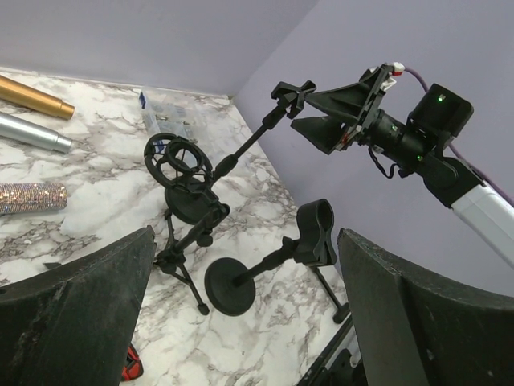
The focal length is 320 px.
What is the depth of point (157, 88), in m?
0.766
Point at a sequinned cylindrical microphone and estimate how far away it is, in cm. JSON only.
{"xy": [18, 197], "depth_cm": 40.4}
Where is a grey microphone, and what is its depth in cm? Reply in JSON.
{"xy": [17, 129], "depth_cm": 46.1}
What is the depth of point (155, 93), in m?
0.728
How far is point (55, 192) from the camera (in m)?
0.435
